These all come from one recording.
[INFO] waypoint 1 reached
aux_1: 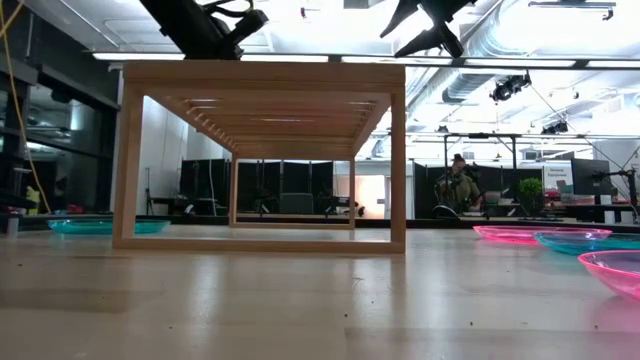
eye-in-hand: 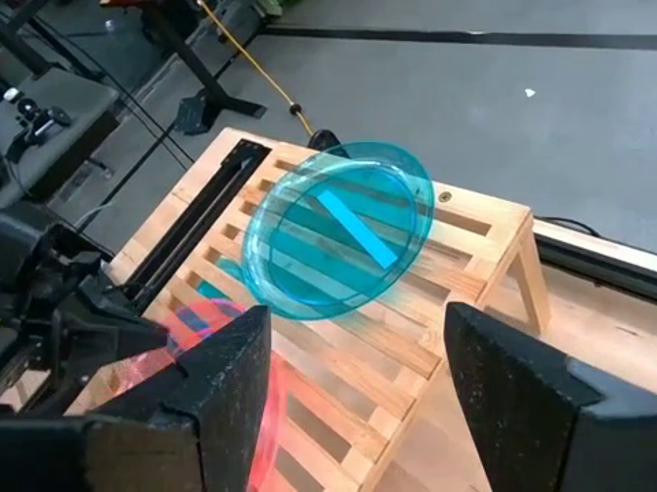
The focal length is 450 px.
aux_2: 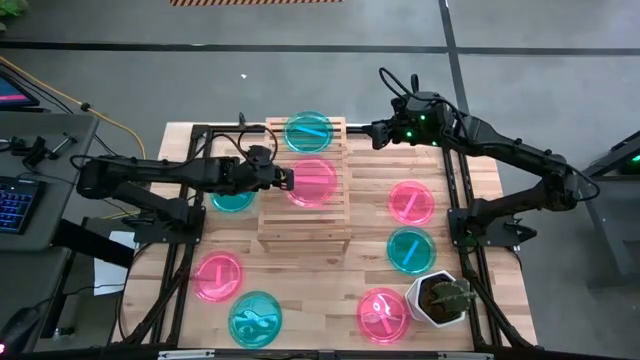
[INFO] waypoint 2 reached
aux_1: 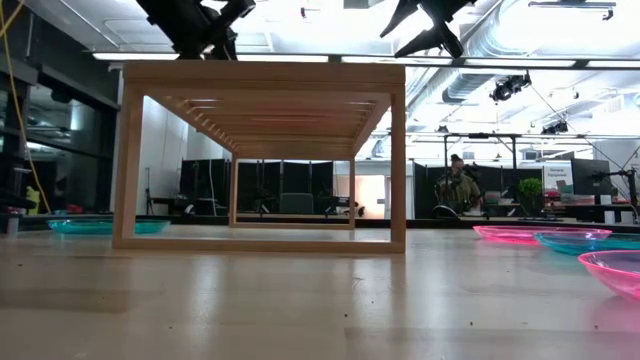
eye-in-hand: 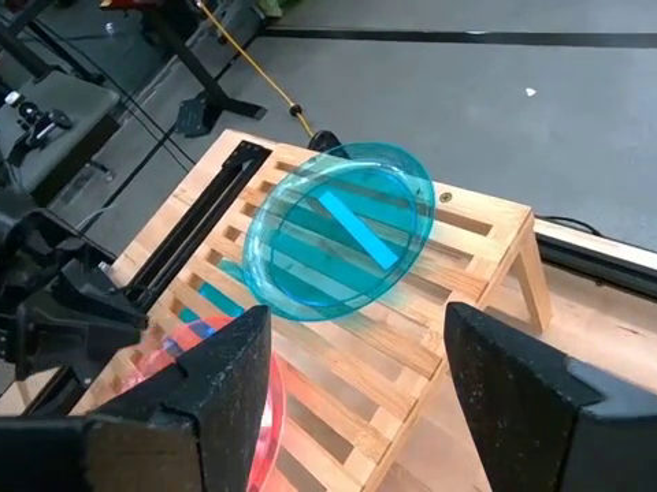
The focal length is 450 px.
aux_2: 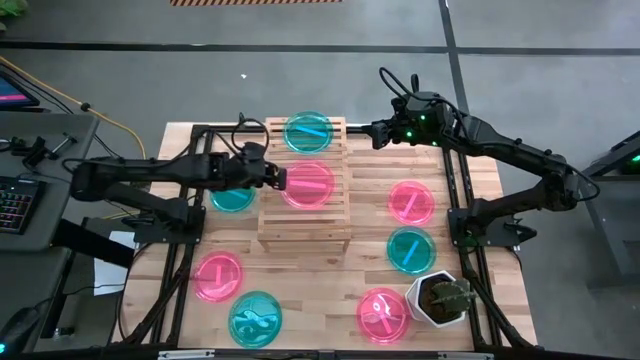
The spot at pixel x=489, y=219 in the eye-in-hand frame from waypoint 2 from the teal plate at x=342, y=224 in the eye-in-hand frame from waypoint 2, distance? 10.7 cm
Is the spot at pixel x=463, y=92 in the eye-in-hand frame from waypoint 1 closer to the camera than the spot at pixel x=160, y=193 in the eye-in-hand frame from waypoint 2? yes
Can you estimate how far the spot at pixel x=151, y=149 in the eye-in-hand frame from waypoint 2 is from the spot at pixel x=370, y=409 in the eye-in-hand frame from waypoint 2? 300.9 cm
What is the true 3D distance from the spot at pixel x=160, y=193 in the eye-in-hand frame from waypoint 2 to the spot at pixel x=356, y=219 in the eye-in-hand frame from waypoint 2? 245.3 cm
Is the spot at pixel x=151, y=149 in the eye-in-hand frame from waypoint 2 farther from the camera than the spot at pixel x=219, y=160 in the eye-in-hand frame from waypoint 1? yes
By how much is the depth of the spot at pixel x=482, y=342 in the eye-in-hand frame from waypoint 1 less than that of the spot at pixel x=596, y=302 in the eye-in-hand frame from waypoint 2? 30.6 cm
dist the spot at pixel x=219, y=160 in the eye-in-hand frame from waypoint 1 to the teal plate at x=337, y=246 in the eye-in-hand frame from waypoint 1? 52.9 cm
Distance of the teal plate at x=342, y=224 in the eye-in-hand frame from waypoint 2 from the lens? 34.2 cm
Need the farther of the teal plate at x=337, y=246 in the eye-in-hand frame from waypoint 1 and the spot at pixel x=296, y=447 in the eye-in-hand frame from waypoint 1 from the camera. the teal plate at x=337, y=246 in the eye-in-hand frame from waypoint 1
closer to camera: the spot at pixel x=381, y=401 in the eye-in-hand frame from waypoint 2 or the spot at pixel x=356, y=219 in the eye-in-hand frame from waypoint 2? the spot at pixel x=381, y=401 in the eye-in-hand frame from waypoint 2
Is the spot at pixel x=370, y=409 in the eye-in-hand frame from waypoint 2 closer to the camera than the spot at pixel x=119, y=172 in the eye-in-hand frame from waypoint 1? yes
